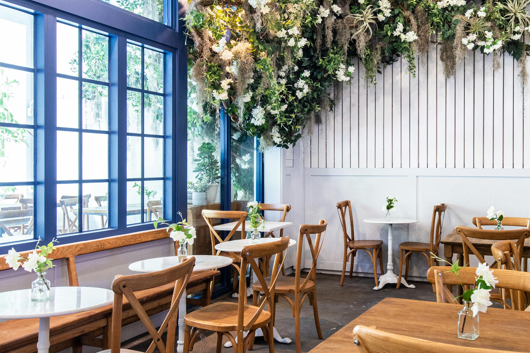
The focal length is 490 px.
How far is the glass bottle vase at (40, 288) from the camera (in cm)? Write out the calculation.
Opposite edges: (40, 272), (40, 301)
Physical size ≈ 14.3 cm
Apparent size = 301 - 272 = 29 px
Depth = focal length × physical size / apparent size = 490 × 14.3 / 29 = 241.6 cm
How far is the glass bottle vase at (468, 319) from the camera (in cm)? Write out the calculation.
Opposite edges: (468, 302), (467, 339)
Physical size ≈ 13.1 cm
Apparent size = √((468 - 467)² + (339 - 302)²) = 37 px
Depth = focal length × physical size / apparent size = 490 × 13.1 / 37 = 173.5 cm
